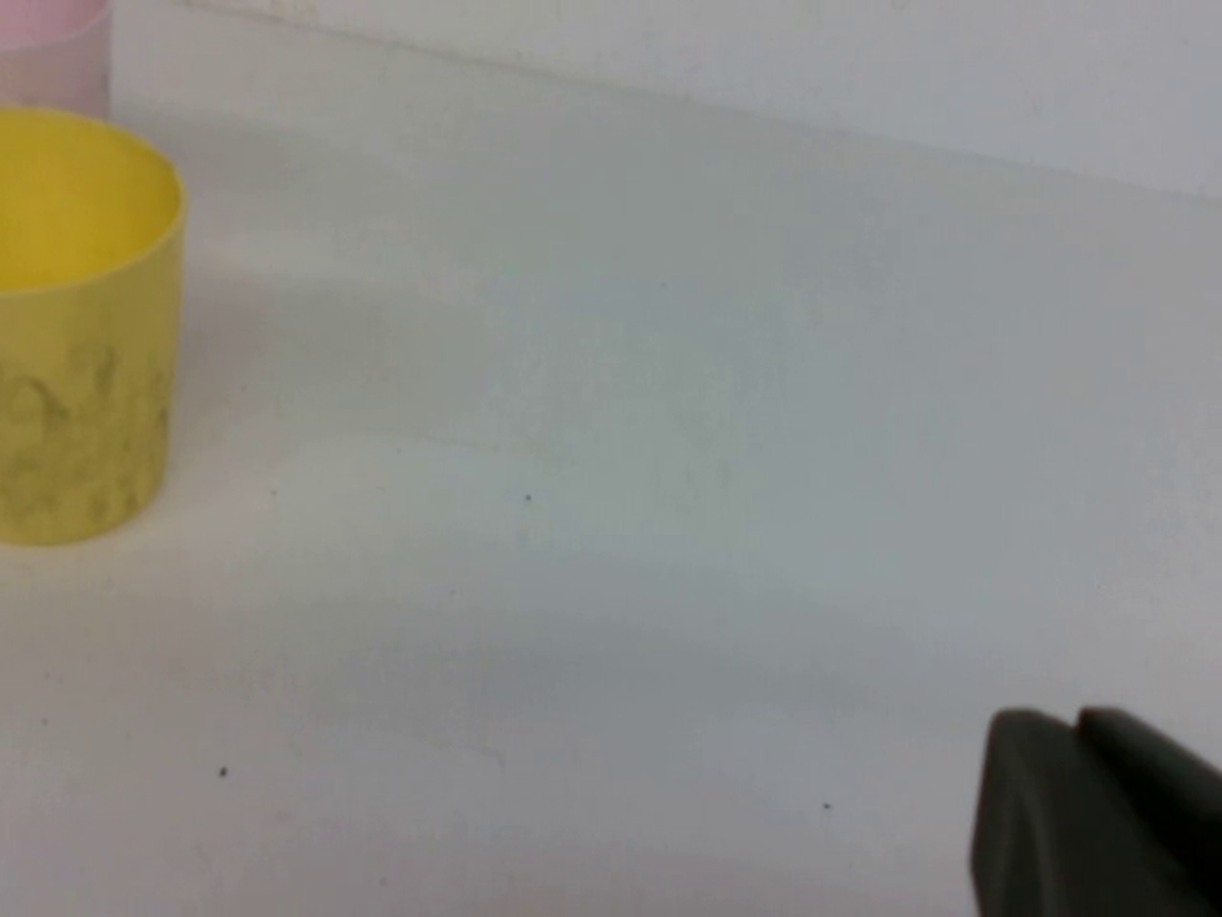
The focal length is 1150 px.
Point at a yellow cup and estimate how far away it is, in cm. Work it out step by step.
Location: (90, 199)
Edges: (93, 121), (93, 533)
Span in the image = 533 − 121 = 412 px
True span ≈ 10.0 cm
Distance from the camera = focal length × true span / span in the image = 1150 × 10.0 / 412 = 27.9 cm
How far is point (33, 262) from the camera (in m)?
0.30
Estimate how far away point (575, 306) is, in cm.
41.7
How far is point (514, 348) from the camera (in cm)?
39.2
